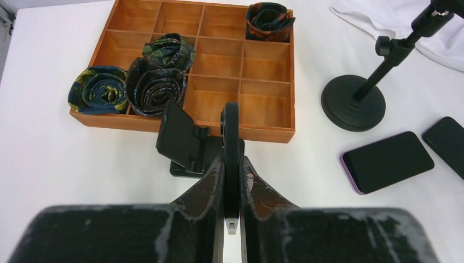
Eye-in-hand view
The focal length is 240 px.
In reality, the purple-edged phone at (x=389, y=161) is 70 millimeters wide.
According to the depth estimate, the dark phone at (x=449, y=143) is 394 millimeters from the camera.
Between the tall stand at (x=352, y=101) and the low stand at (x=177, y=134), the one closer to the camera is the low stand.
